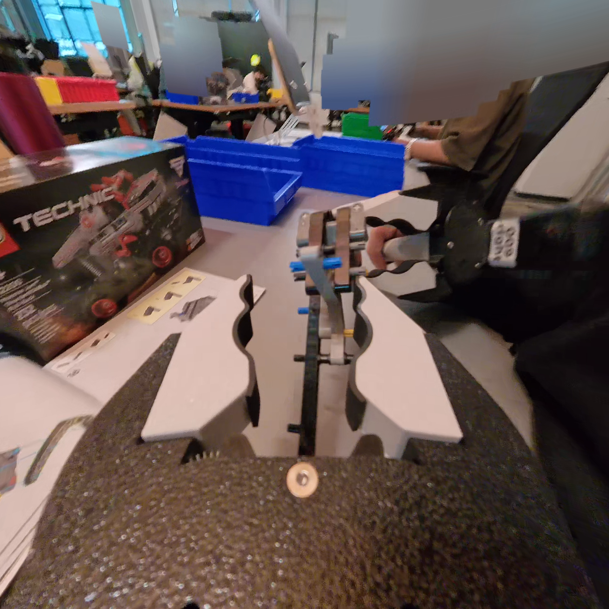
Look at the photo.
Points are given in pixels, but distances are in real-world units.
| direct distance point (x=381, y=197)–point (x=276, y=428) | 7.7 inches |
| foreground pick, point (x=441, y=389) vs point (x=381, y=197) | point (x=441, y=389) |
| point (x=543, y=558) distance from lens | 1.7 inches |
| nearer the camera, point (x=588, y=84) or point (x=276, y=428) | point (x=276, y=428) |
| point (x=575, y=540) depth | 6.2 inches |
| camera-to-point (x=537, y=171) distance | 120.2 inches |
